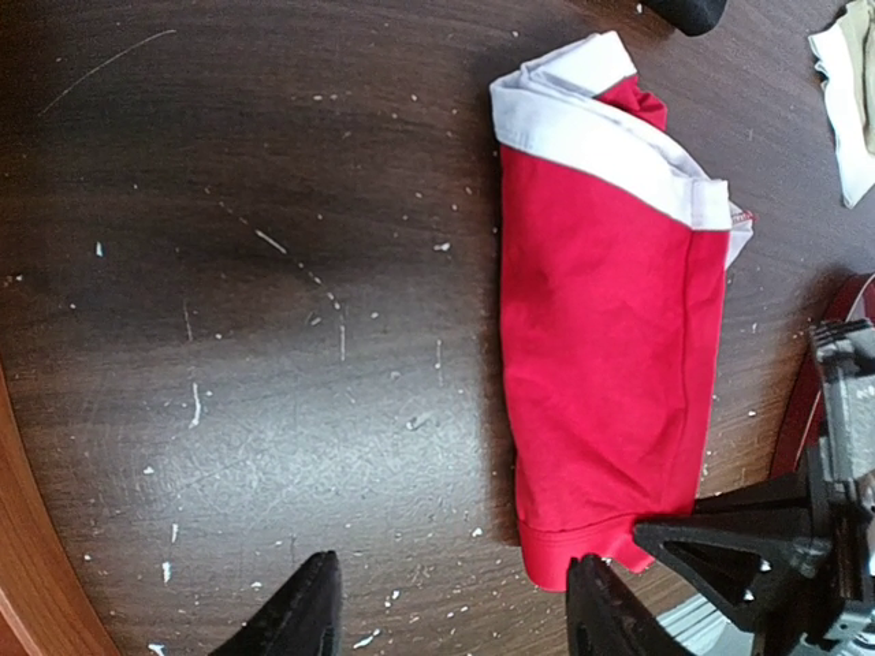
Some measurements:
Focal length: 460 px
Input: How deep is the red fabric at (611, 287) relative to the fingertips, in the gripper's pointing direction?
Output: 89 millimeters
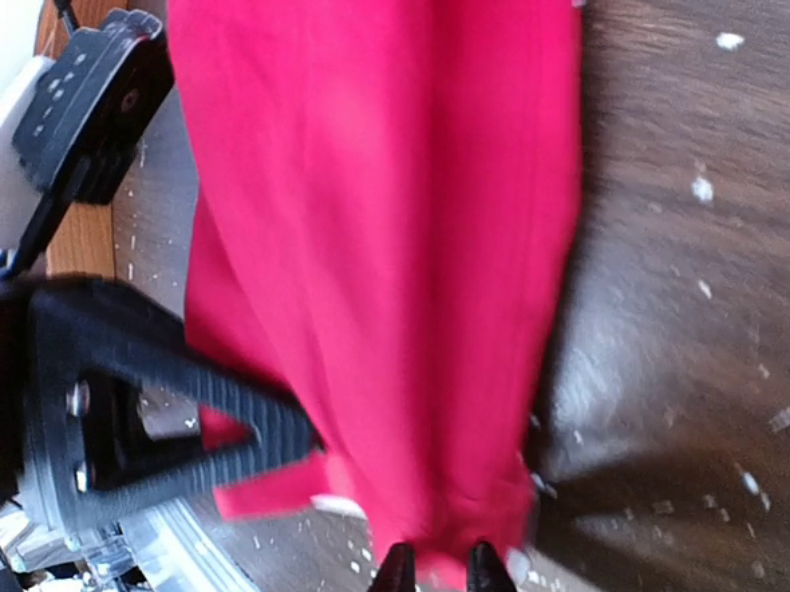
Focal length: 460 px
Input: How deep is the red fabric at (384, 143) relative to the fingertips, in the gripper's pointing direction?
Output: 11 millimeters
